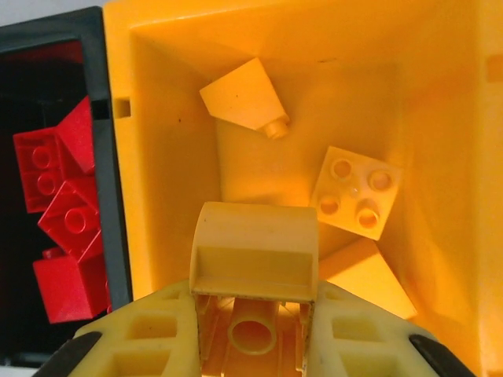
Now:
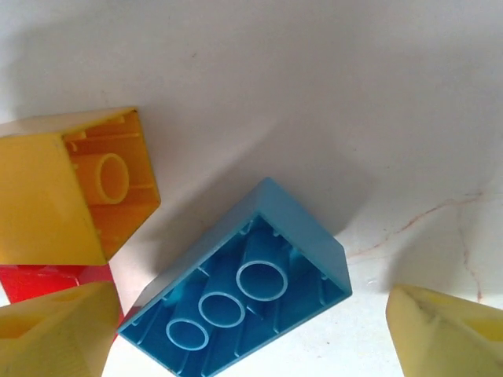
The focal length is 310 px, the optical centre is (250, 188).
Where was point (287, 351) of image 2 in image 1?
out of view
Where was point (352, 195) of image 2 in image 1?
out of view
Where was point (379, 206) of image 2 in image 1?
out of view
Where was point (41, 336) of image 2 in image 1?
on the gripper
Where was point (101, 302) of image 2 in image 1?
on the gripper
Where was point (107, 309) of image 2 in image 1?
on the gripper
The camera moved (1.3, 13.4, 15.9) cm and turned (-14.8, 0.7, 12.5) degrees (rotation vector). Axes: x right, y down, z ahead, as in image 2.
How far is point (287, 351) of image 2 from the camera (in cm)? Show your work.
In image 1: out of view, so can't triangulate
Depth ~ 11.8 cm
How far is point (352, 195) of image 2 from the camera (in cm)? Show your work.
In image 1: out of view, so can't triangulate
Depth ~ 8.8 cm
